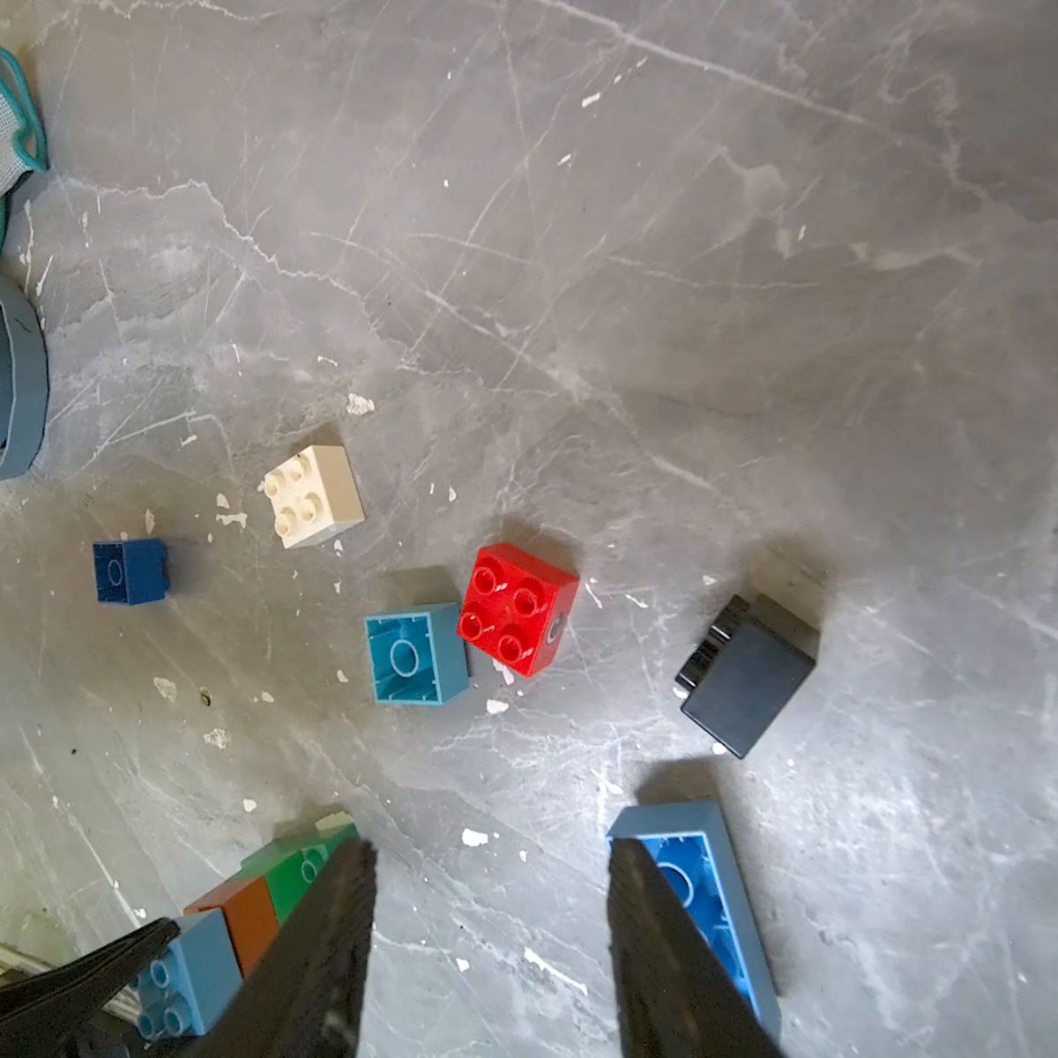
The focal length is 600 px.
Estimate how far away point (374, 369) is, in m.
0.25
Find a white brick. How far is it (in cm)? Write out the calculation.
Position in the image: (314, 495)
Opposite edges: (272, 507), (355, 481)
Size in pixels = √((355 - 272)² + (507 - 481)²) = 87 px
Real size ≈ 3.6 cm
Distance from the camera = focal length × real size / size in pixels = 600 × 3.6 / 87 = 24.8 cm
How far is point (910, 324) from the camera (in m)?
0.16
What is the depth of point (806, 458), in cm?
17.3
